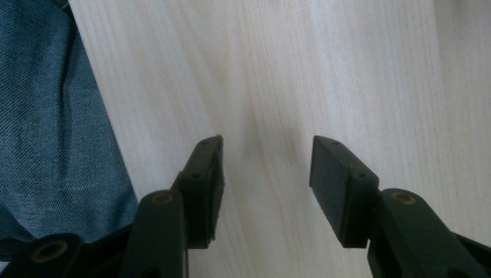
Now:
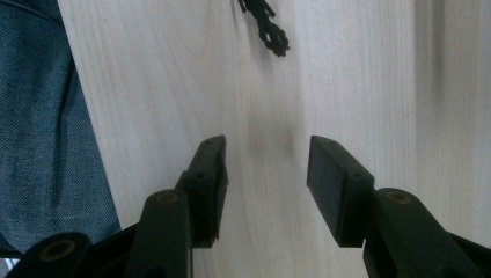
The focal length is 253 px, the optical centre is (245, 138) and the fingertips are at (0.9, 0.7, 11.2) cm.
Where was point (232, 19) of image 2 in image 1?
out of view
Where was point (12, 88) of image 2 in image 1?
[11, 59]
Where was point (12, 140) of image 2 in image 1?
[14, 111]
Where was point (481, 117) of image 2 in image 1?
out of view
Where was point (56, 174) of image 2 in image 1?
[61, 143]
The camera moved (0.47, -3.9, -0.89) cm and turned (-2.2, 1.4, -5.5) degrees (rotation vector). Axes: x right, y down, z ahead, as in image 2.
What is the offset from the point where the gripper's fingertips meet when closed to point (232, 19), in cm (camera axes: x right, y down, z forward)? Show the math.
Match in image 1: out of view, so can't triangulate
Estimated depth: about 11.7 cm
Right of the camera = (x - centre x) * depth / focal length = (232 - 245) * 11.7 / 253 = -0.6 cm
Down from the camera = (y - centre y) * depth / focal length = (19 - 138) * 11.7 / 253 = -5.5 cm
Offset = (right, down, depth) - fingertips = (-0.6, -5.5, 11.7) - (0.9, 0.7, 11.2) = (-1.5, -6.2, 0.5) cm
If I closed now, would that point be between the fingertips? no
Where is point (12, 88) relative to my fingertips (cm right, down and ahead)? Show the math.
Match in image 1: (11, 59)
Lens distortion: small
Without the rotation = (11, 59) rotated by (2.2, -1.4, 5.5) degrees = (5, 23)
Parallax in y = 23 - 88 = -65 px
Pixels from centre = 23 - 138 = -115 px
Depth = (focal length * move down - pixels from centre * move ahead) / parallax = (253 * (-3.9) - (-115) * (-0.89)) / (-65) = (-986.7 - 102.35) / (-65) = -1089.05 / (-65) = 16.8 cm
Right of the camera: about -15.6 cm
Down from the camera: about -3.4 cm
Offset = (right, down, depth) - fingertips = (-15.6, -3.4, 16.8) - (0.9, 0.7, 11.2) = (-16.5, -4.1, 5.6) cm
If I closed now, would that point be between the fingertips? no
